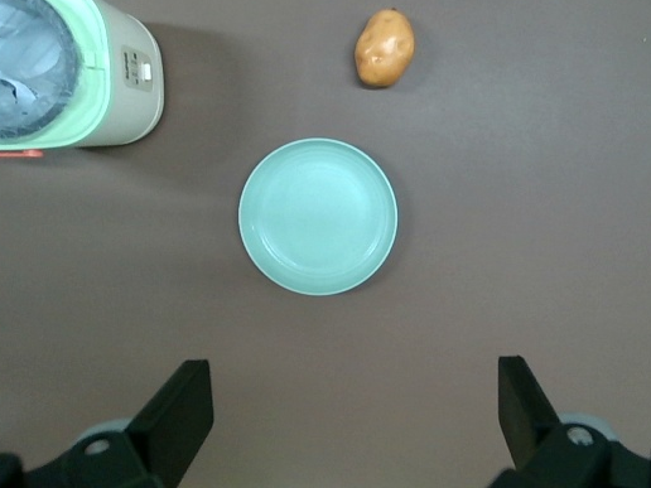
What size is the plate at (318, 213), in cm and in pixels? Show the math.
True size ≈ 19.8 cm
Edge pixels: (239, 216), (396, 216)
Size in the image = 396 - 239 = 157 px
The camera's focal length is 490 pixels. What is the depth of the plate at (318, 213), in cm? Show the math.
Distance = focal length · true size / size in the image = 490 · 19.8 / 157 = 61.8 cm
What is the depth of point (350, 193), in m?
0.624
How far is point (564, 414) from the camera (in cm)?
66.1
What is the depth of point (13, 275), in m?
0.629
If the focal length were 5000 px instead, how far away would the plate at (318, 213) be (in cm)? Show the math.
Distance = focal length · true size / size in the image = 5000 · 19.8 / 157 = 630.6 cm
